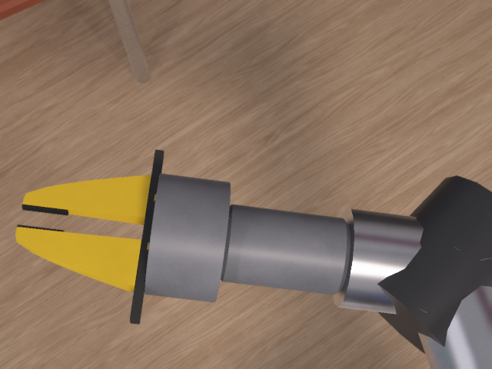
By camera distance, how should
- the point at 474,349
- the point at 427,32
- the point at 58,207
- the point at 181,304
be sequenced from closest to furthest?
the point at 474,349 < the point at 58,207 < the point at 181,304 < the point at 427,32

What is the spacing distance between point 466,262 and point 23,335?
1105mm

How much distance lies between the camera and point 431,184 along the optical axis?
60.26 inches

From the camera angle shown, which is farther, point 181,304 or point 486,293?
point 181,304

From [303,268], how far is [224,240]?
55 millimetres

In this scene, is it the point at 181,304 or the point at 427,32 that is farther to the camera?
the point at 427,32

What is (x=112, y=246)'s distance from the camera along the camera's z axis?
1.725 ft

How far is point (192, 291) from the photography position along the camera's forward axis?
0.518m

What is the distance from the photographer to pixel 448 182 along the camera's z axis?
21.72 inches

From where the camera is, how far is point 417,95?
61.88 inches

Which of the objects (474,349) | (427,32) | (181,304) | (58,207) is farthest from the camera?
(427,32)

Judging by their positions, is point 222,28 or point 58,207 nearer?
point 58,207

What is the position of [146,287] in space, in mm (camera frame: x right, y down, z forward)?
(-60, 62, 517)

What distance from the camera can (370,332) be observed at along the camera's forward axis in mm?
1467

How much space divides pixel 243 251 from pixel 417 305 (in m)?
0.109

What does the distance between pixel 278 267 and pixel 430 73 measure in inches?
44.82

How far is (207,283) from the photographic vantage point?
51.1 cm

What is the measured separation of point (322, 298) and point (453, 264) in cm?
98.0

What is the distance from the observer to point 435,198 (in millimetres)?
545

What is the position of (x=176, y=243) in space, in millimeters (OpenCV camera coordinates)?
(-41, 35, 502)

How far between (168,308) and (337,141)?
1.402 feet

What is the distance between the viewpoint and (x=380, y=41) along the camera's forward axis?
1598mm

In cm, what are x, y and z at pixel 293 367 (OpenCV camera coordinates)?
(8.1, 31.2, 145.3)
